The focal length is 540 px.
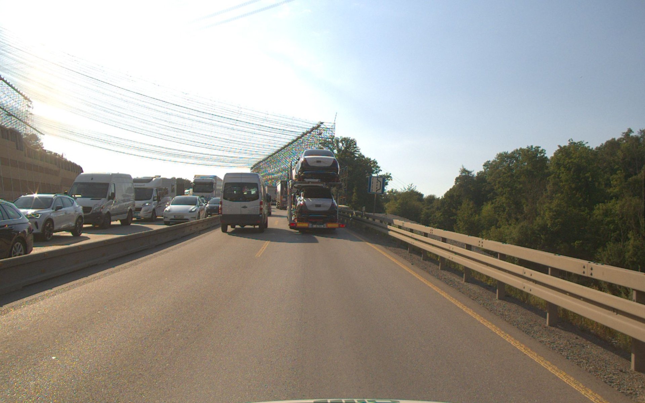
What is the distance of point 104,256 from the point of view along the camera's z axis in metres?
12.8

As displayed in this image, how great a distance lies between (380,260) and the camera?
14204mm

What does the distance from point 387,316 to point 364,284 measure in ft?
8.50

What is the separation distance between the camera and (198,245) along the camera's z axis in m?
17.7

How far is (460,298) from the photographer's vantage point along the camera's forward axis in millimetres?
8787

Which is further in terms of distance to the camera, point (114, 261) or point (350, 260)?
point (350, 260)

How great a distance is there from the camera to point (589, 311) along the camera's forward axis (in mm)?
5763

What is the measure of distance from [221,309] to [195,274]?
3.80 metres

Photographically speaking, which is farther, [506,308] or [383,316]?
[506,308]

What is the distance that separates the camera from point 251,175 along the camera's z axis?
23.8 m

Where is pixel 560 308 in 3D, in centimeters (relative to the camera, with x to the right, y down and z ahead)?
(309, 140, 720)

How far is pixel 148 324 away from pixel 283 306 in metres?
1.93

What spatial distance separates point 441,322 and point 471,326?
1.28 feet

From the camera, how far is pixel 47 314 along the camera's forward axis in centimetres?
710

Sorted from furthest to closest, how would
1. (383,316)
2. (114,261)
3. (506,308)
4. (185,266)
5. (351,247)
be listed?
(351,247)
(114,261)
(185,266)
(506,308)
(383,316)

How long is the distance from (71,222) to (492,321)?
57.7 ft

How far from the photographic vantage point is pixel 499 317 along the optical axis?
24.5 ft

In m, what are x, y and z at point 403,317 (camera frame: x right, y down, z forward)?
(1.03, 1.53, 7.31)

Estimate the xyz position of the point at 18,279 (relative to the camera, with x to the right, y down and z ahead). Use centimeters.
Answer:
(-512, 129, 898)

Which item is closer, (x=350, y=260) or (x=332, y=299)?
(x=332, y=299)

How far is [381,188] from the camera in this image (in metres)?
27.2

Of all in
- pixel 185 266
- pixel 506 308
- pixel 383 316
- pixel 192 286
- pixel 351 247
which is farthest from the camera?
pixel 351 247

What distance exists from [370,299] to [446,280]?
2.78 metres
